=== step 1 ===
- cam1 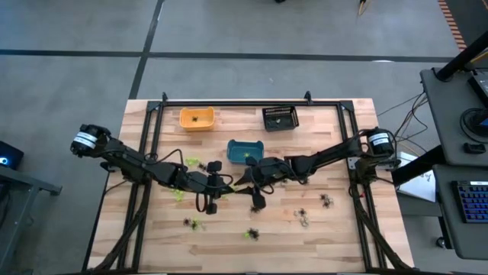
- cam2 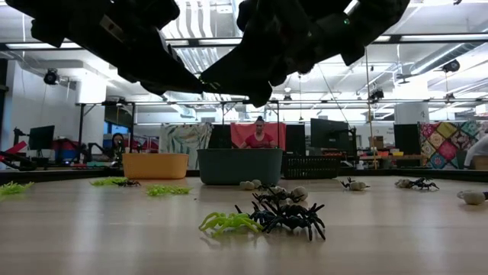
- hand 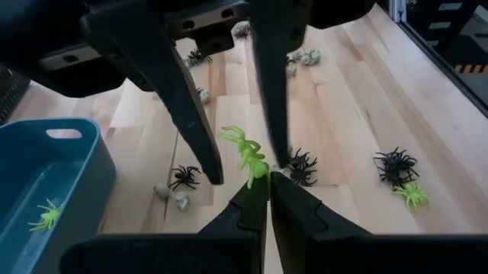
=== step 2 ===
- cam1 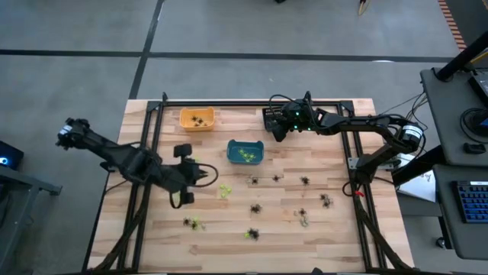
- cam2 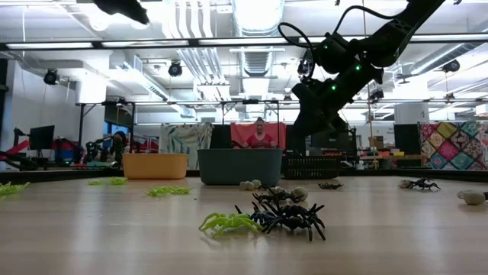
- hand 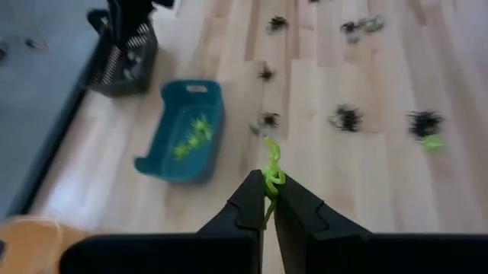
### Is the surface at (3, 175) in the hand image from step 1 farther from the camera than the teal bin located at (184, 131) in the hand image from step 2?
no

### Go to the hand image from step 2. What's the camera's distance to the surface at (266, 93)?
40.6 cm

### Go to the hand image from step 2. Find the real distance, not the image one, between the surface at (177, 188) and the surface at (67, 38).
240.4 cm

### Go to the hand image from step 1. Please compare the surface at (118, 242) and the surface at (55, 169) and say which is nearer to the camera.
the surface at (118, 242)

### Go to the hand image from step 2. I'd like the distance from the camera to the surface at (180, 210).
34.6 cm

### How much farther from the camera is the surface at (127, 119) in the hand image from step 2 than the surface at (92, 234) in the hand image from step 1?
23.1 cm

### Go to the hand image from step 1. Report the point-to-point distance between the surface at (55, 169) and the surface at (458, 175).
40.7 cm

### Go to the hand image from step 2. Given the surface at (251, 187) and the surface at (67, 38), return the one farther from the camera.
the surface at (67, 38)

